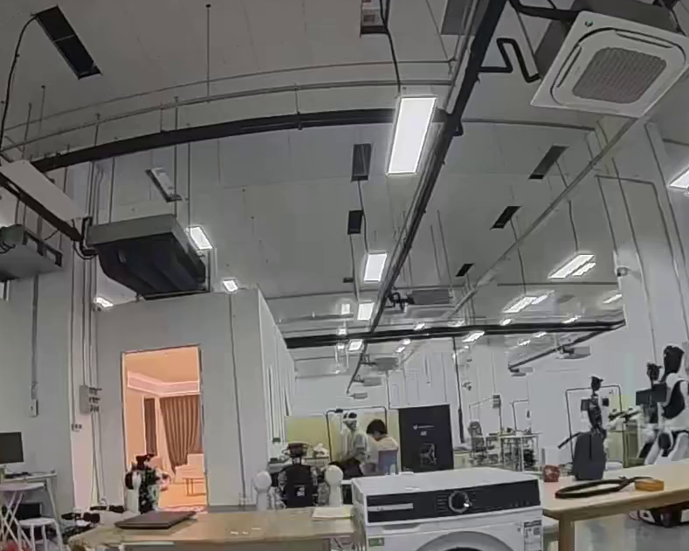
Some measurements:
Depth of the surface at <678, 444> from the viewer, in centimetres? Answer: 367.7 centimetres, roughly.
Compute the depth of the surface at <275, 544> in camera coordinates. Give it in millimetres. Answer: Somewhere near 1375 millimetres.
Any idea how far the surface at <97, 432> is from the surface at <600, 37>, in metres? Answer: Estimated: 6.840 metres.
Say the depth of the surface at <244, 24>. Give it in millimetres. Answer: Looks like 5060 millimetres.
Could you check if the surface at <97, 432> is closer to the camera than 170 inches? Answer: no
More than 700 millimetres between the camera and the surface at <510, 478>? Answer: yes
